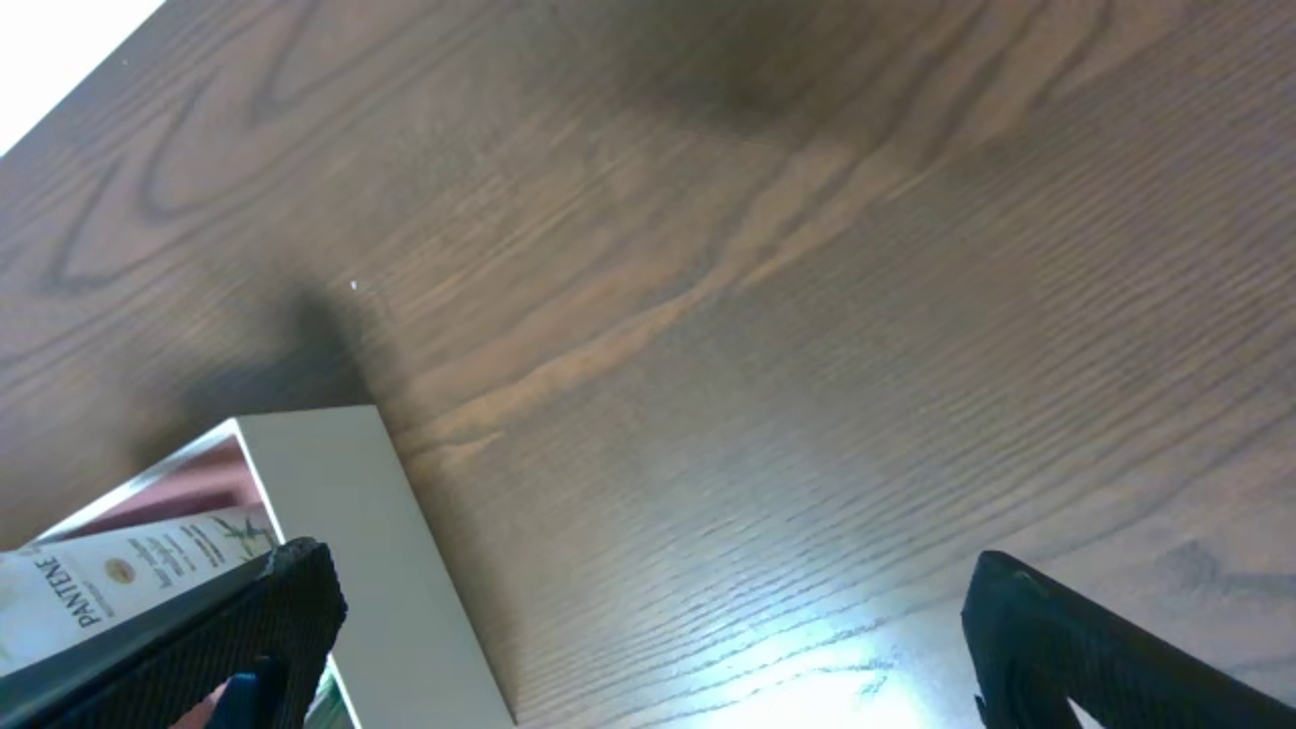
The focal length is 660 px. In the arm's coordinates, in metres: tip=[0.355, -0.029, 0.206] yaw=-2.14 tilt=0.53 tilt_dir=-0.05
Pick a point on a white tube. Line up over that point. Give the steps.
White tube: at (122, 578)
Spot straight below the gripper: (776, 451)
Error right in the image ≈ -0.227 m
Error up in the image ≈ -0.043 m
Image right, in the arm's axes = (cos(yaw), sin(yaw)) = (cos(-2.14), sin(-2.14)) = (-0.539, -0.842)
Image up, in the arm's axes = (-sin(yaw), cos(yaw)) = (0.842, -0.539)
Move = error right × image right + error up × image up = -0.227 × (-0.539, -0.842) + (-0.043) × (0.842, -0.539) = (0.086, 0.214) m
Target = tip + move = (0.355, -0.029) + (0.086, 0.214) = (0.441, 0.185) m
Length of the move = √(0.086² + 0.214²) = 0.231 m
Lined up before moving (within 0.02 m)? 0.231 ≥ 0.02, so no
